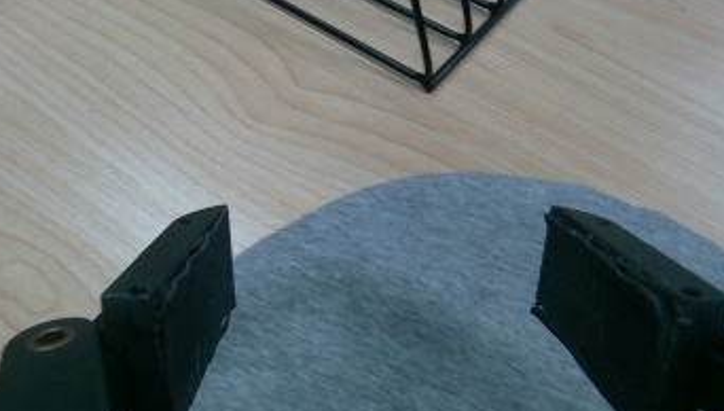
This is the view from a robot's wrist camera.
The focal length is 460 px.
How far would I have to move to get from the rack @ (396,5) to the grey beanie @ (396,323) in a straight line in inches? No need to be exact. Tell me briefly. About 6 inches.
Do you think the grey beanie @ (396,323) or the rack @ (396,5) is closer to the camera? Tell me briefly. The grey beanie, I think.
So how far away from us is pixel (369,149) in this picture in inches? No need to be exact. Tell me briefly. Roughly 7 inches.
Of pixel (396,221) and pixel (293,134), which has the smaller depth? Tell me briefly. Pretty sure it's pixel (396,221).
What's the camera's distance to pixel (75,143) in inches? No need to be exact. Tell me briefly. The depth is 7 inches.
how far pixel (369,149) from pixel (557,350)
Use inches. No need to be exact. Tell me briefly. 4 inches or so.
